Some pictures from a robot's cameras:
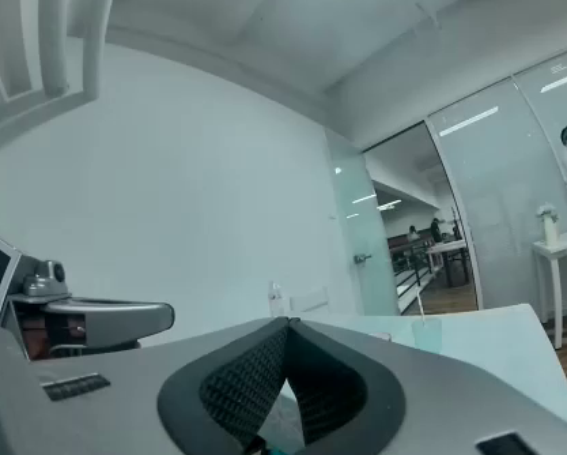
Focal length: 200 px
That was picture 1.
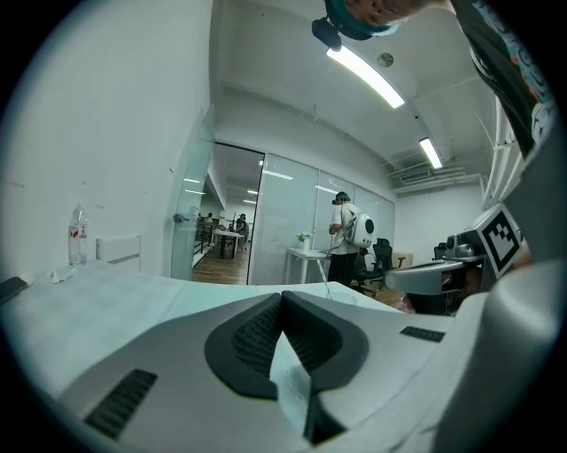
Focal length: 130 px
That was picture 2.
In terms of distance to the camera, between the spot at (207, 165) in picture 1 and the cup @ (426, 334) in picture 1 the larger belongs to the spot at (207, 165) in picture 1.
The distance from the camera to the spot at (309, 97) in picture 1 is 2.45 metres.
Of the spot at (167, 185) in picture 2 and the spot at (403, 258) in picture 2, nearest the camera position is the spot at (167, 185) in picture 2.
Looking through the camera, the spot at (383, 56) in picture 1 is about 2.05 metres away.
